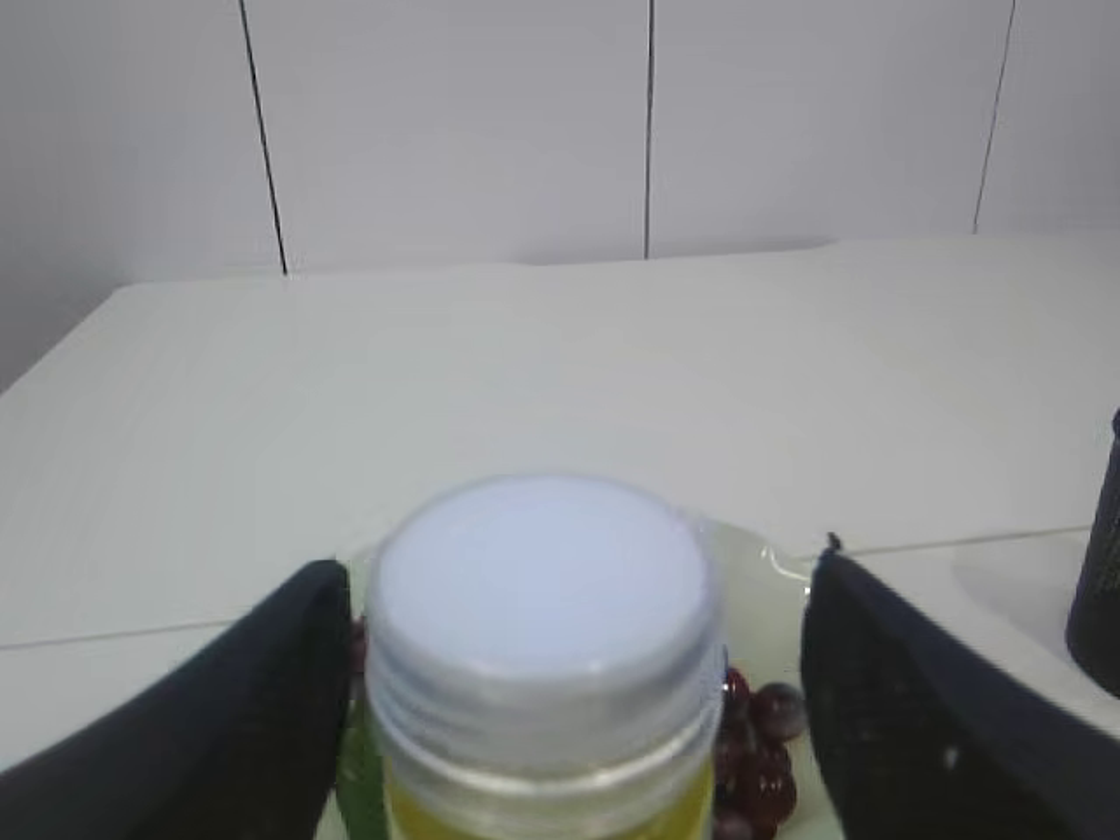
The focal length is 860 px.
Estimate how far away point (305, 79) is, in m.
0.857
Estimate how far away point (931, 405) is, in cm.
60.3
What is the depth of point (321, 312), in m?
0.829
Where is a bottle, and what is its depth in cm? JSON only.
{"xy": [546, 655], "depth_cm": 8.5}
